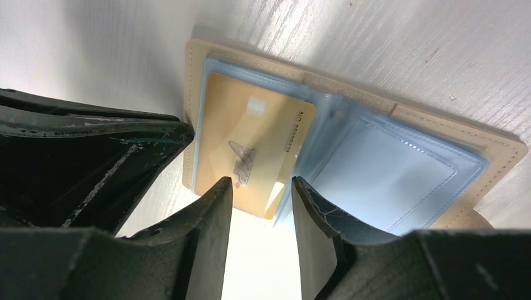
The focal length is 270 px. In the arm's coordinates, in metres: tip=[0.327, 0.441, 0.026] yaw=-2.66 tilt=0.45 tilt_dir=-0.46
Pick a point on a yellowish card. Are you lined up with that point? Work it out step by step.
Yellowish card: at (257, 120)
Spot straight below the gripper: (263, 176)
Offset right in the image: about -0.003 m
Offset up in the image: about 0.035 m
Image right, in the arm's axes = (cos(yaw), sin(yaw)) = (cos(-2.66), sin(-2.66)) = (-0.886, -0.463)
Image up, in the arm's axes = (-sin(yaw), cos(yaw)) = (0.463, -0.886)
Move = offset right * image right + offset up * image up = -0.003 * (-0.886, -0.463) + 0.035 * (0.463, -0.886) = (0.019, -0.030) m
Target = tip + move = (0.327, 0.441) + (0.019, -0.030) = (0.346, 0.411) m
Length of the move = sqrt(0.019^2 + (-0.030)^2) = 0.036 m
Lined up (within 0.02 m)? 0.036 >= 0.02, so no
